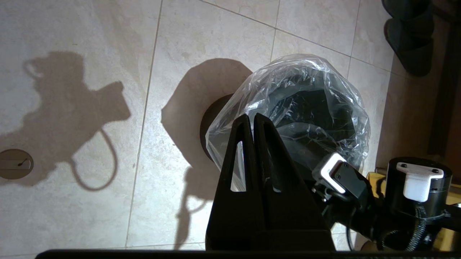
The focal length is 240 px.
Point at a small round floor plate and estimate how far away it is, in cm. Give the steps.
Pixel: (16, 161)
Edges: (16, 149), (16, 178)
Span in the image = 178 - 149 = 29 px
Physical span: about 5.7 cm
Depth = focal length * physical span / span in the image = 240 * 5.7 / 29 = 47.2 cm
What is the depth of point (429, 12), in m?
0.812
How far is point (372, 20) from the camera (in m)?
0.801
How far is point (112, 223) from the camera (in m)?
0.527
